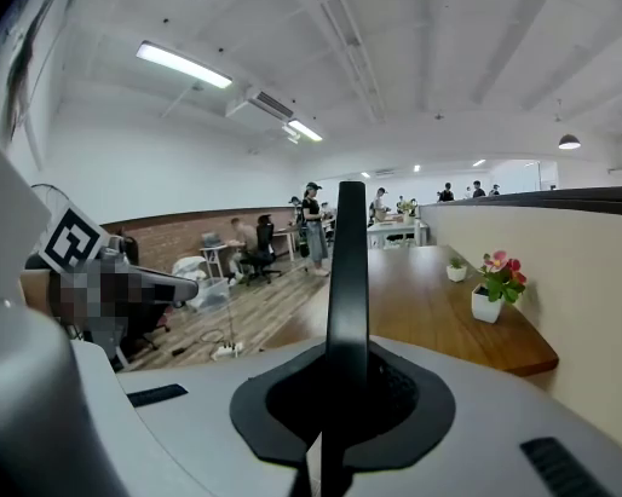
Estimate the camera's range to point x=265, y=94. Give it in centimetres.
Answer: 216.0 centimetres or so.
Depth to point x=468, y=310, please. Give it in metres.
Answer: It's 0.329 metres away.
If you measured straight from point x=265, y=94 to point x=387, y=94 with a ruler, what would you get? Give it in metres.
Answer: Just about 2.578 metres.
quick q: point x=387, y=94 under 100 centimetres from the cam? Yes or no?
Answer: no
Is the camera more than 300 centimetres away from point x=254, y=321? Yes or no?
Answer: no
